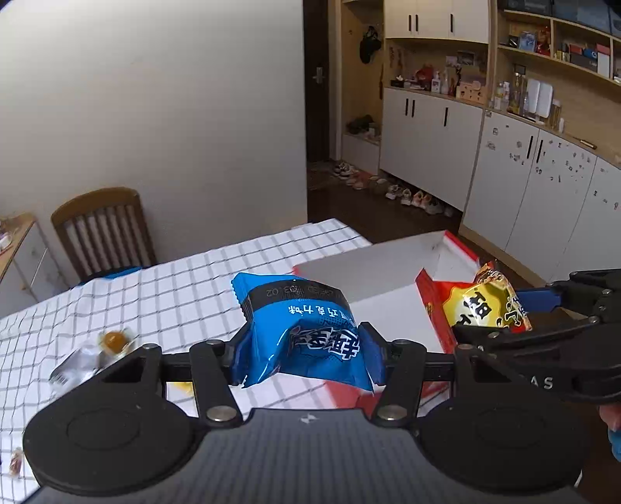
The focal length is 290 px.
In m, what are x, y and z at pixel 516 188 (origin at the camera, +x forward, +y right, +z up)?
(1.441, 1.306, 0.443)

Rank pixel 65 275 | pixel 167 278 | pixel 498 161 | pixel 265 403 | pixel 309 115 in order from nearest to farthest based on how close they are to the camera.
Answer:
pixel 265 403, pixel 167 278, pixel 65 275, pixel 498 161, pixel 309 115

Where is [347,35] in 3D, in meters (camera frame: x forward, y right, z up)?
(2.278, 0.403, 2.252)

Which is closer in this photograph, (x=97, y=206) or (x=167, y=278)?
(x=167, y=278)

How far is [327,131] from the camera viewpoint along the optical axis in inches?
117.92

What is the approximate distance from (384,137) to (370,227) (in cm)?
91.4

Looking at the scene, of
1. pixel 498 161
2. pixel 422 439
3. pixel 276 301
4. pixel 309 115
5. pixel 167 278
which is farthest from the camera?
pixel 309 115

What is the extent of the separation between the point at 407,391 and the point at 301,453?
0.035m

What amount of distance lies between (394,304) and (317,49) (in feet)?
9.702

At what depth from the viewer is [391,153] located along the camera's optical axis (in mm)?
2367

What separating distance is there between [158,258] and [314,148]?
2.314m

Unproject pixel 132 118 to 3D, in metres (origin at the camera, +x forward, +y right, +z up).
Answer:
(0.861, -0.663, 0.534)

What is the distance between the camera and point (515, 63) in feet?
4.174

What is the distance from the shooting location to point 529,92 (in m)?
1.264

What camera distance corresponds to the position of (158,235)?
1168 millimetres

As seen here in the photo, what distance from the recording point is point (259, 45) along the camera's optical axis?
0.938m

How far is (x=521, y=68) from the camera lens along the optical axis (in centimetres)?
125.3

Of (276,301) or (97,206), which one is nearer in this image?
(276,301)

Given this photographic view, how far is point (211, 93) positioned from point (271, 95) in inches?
10.21

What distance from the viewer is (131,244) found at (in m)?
1.039

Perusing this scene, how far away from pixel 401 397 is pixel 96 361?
0.467 meters

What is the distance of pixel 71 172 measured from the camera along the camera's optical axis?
822mm
